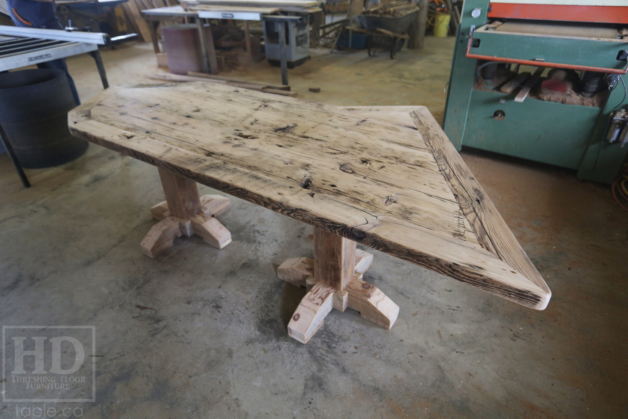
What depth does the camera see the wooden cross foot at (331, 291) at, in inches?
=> 75.3 inches
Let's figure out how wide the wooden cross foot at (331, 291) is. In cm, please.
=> 54.0 centimetres
